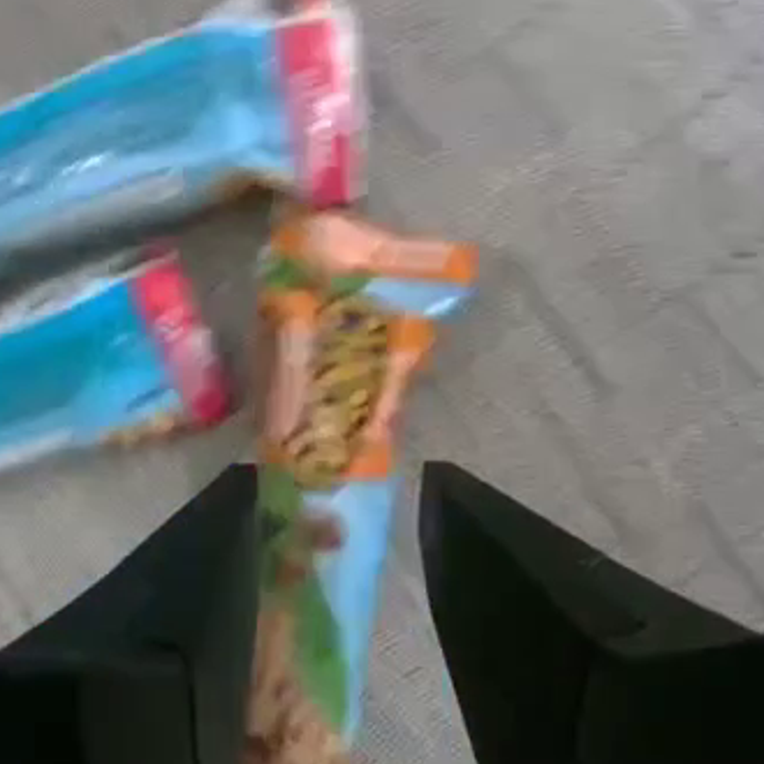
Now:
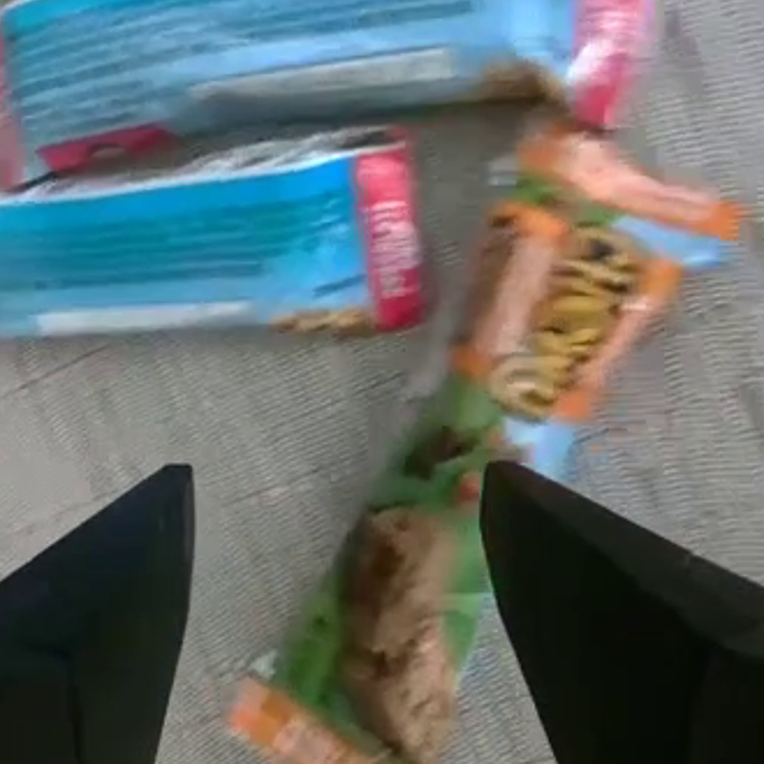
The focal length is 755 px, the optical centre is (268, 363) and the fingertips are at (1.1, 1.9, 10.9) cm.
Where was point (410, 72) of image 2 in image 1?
[154, 196]
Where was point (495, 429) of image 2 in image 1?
[298, 506]
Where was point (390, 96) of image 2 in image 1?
[147, 215]
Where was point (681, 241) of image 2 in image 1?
[424, 292]
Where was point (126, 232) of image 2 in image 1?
out of view
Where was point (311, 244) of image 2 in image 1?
[111, 365]
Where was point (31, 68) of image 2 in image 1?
out of view
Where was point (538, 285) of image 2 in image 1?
[305, 364]
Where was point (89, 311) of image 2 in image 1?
out of view
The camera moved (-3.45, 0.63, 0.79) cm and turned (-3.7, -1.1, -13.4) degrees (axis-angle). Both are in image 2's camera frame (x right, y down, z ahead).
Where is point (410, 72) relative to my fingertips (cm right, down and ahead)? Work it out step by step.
Same point in image 1: (154, 196)
Lens distortion: small
Corrected for the turn = (154, 196) rotated by (3.7, 1.1, 13.4) degrees = (215, 124)
Disparity in x = 215 - 410 = -195 px
Pixels from centre = 215 - 268 = -53 px
Depth = (focal length × move right - pixels from centre × move ahead) / disparity = (755 × (-3.45) - (-53) × 0.79) / (-195) = (-2604.75 - (-41.87)) / (-195) = -2562.88 / (-195) = 13.1 cm
Right of the camera = (x - centre x) × depth / focal length = (410 - 268) × 13.1 / 755 = 2.5 cm
Down from the camera = (y - centre y) × depth / focal length = (72 - 363) × 13.1 / 755 = -5.0 cm
Offset = (right, down, depth) - fingertips = (2.5, -5.0, 13.1) - (1.1, 1.9, 10.9) = (1.4, -6.9, 2.2) cm
Between the fingers? no
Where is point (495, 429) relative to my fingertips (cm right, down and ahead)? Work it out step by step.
Same point in image 1: (298, 506)
Lens distortion: small
Corrected for the turn = (298, 506) rotated by (3.7, 1.1, 13.4) degrees = (284, 461)
Disparity in x = 284 - 495 = -211 px
Pixels from centre = 284 - 268 = 16 px
Depth = (focal length × move right - pixels from centre × move ahead) / disparity = (755 × (-3.45) - 16 × 0.79) / (-211) = (-2604.75 - 12.64) / (-211) = -2617.39 / (-211) = 12.4 cm
Right of the camera = (x - centre x) × depth / focal length = (495 - 268) × 12.4 / 755 = 3.7 cm
Down from the camera = (y - centre y) × depth / focal length = (429 - 363) × 12.4 / 755 = 1.1 cm
Offset = (right, down, depth) - fingertips = (3.7, 1.1, 12.4) - (1.1, 1.9, 10.9) = (2.6, -0.8, 1.5) cm
Between the fingers? no
